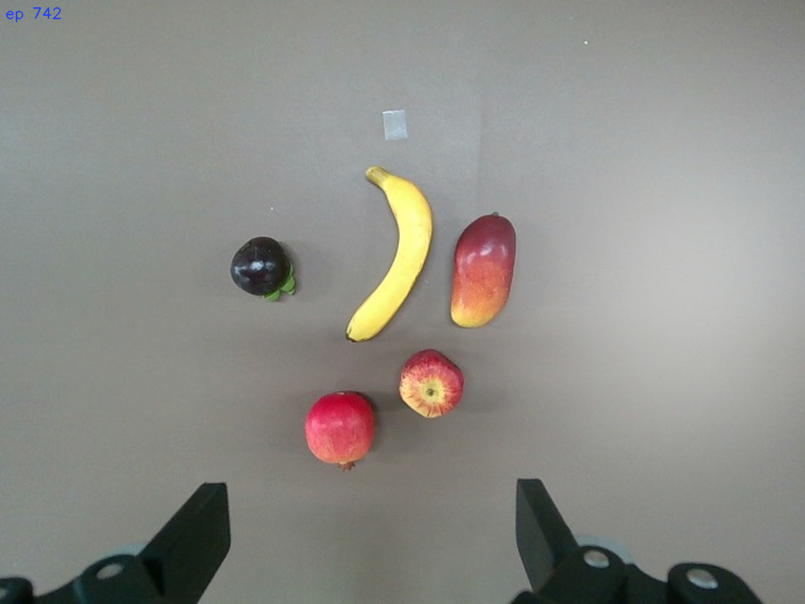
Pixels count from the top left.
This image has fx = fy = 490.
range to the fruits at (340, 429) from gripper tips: 14.4 in
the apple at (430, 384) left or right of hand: right
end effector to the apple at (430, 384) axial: 13.4 in
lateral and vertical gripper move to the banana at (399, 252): right by 0.1 in, up by 3.5 in
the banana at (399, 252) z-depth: 20.4 in
